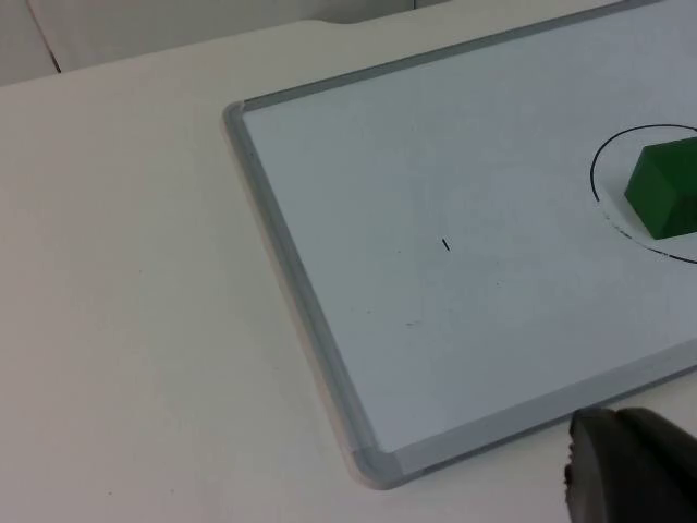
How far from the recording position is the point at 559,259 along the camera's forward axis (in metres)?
0.496

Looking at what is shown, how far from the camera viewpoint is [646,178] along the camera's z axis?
49.6cm

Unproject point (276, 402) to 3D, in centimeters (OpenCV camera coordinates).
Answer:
(-5.0, 8.4, 43.4)

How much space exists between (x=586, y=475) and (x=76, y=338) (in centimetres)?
43.5

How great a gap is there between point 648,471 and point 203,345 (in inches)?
15.75

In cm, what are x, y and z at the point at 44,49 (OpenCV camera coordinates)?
(-30.8, -22.2, 67.0)

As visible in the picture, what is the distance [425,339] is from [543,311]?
0.086m

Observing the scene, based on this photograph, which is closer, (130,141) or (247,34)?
(130,141)

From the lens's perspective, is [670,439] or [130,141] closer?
[670,439]

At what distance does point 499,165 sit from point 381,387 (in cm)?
23.5

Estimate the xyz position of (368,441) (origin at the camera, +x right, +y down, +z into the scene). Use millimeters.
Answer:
(9, 104, 412)

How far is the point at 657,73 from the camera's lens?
635mm

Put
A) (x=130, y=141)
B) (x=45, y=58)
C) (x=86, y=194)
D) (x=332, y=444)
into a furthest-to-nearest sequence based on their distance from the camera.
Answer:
(x=45, y=58), (x=130, y=141), (x=86, y=194), (x=332, y=444)

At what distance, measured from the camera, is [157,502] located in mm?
396

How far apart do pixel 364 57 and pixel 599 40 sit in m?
0.236

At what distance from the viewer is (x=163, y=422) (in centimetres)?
43.0

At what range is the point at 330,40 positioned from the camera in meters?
0.706

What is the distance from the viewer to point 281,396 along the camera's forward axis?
1.433 ft

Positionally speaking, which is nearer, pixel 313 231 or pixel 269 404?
pixel 269 404

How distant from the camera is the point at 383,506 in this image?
1.271ft

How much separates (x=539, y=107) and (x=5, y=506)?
0.520 meters

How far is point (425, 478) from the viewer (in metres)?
0.396

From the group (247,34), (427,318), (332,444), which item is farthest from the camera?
(247,34)
